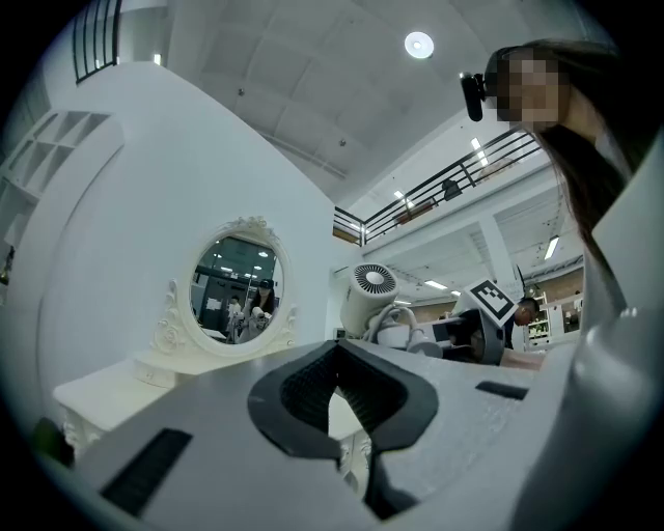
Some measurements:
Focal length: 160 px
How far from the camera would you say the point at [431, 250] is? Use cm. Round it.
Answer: It's roughly 279 cm from the lens.
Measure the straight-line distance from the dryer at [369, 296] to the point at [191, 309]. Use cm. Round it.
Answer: My estimate is 77 cm.
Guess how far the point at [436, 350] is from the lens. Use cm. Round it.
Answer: Depth: 12 cm.
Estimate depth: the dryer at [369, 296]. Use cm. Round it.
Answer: That's 18 cm.
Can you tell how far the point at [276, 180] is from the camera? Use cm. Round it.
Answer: About 100 cm from the camera.
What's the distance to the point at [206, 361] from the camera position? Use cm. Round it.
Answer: The point at [206, 361] sits about 49 cm away.
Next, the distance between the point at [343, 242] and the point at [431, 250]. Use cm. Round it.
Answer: Roughly 187 cm.
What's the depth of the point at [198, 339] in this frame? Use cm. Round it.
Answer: The camera is 50 cm from the point at [198, 339].
